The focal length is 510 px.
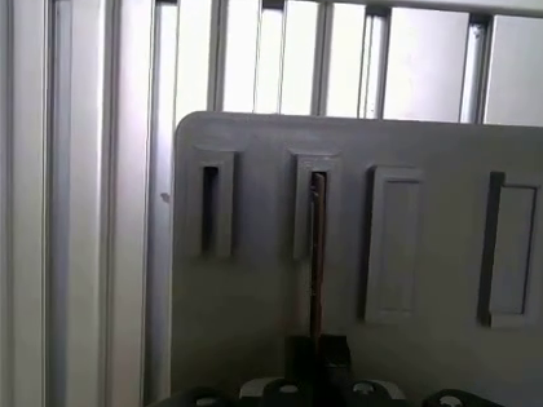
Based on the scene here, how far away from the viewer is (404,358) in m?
0.198

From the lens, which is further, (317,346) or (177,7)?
(177,7)

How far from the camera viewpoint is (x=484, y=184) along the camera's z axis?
191 millimetres

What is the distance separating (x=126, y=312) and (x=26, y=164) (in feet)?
0.225

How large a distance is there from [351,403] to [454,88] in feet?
0.427

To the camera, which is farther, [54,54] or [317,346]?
[54,54]

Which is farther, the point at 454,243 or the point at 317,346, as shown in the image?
the point at 454,243

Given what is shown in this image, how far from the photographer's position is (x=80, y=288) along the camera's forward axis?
0.660 ft

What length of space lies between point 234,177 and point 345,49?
6.4 centimetres

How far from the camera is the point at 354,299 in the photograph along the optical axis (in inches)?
7.63

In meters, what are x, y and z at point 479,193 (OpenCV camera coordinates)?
(0.078, -0.004, 0.191)

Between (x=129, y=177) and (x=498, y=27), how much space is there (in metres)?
0.151

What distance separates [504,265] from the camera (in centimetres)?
18.7

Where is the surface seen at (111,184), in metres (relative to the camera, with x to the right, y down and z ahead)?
(-0.061, -0.007, 0.197)

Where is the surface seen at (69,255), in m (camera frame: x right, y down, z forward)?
(-0.079, 0.020, 0.200)

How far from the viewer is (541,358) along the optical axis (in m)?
0.199

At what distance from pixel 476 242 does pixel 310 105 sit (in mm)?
82

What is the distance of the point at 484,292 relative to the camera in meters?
0.192

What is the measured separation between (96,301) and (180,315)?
3.6cm

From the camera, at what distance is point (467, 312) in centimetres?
19.6

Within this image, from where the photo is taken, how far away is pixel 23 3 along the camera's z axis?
7.52 inches
